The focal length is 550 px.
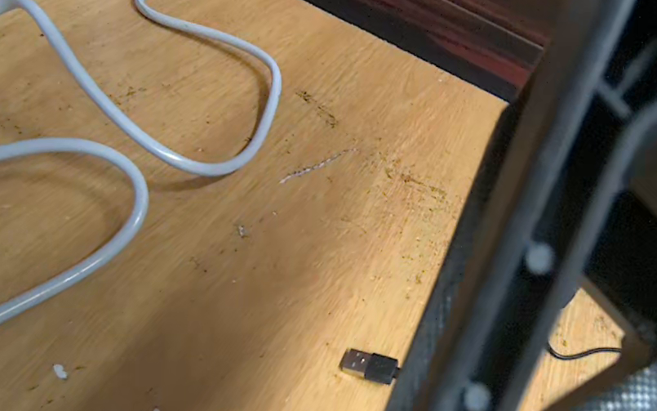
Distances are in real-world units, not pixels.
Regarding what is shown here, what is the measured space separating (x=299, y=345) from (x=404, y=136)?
0.185 metres

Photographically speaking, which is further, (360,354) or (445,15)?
(445,15)

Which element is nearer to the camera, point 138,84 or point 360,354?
point 360,354

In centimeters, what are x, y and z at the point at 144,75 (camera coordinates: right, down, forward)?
(-11.4, -7.8, 40.5)

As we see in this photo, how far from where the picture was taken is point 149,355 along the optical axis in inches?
10.79

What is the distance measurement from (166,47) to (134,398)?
0.250 meters

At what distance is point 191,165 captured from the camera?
34.5cm

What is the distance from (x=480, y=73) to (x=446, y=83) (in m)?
0.060

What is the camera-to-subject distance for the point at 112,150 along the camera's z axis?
33.5 cm

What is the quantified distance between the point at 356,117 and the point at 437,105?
0.074 m

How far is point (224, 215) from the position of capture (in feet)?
1.103

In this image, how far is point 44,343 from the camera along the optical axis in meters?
0.273

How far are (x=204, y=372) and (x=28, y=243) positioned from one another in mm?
108

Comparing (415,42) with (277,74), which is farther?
(415,42)

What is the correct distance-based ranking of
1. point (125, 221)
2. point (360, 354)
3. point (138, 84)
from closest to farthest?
point (360, 354)
point (125, 221)
point (138, 84)

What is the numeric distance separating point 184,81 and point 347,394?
23.7cm

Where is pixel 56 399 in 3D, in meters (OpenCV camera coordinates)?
(-0.111, 0.078, 0.256)

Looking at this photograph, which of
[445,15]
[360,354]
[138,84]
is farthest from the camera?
[445,15]

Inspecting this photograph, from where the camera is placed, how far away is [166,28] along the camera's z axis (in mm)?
445

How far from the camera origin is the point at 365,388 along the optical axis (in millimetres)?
274

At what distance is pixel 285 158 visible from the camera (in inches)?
14.78

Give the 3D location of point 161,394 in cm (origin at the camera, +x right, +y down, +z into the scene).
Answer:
(-7.2, 8.0, 26.3)

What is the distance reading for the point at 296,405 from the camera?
0.869ft
